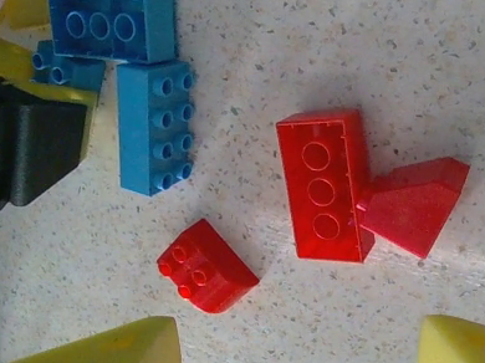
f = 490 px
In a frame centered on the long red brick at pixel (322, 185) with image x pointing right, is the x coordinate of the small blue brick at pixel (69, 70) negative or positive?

negative

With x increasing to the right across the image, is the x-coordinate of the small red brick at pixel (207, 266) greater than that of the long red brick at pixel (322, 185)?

no

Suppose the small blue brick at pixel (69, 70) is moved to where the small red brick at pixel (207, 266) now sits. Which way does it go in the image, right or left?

right

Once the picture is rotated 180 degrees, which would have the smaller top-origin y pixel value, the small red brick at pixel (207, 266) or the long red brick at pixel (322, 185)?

the small red brick

